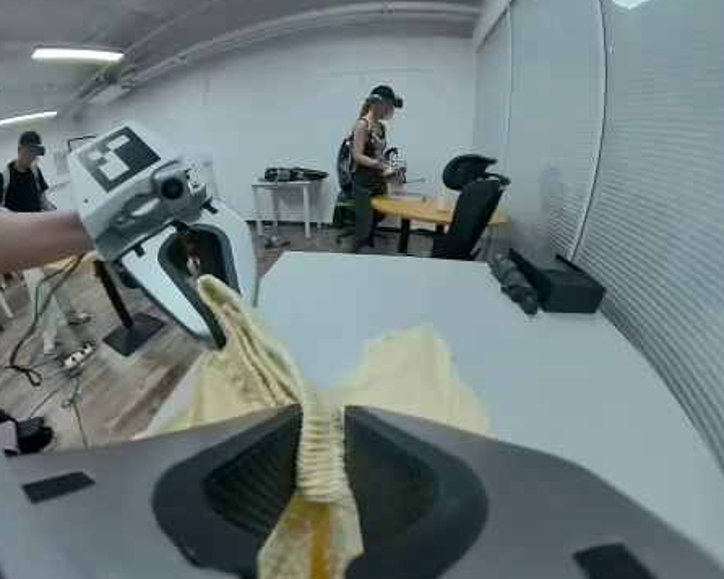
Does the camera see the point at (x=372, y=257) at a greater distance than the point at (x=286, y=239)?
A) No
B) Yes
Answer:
A
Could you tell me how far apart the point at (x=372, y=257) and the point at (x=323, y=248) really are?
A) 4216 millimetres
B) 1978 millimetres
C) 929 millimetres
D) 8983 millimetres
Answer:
B
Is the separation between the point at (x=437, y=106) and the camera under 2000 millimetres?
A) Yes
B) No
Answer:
B
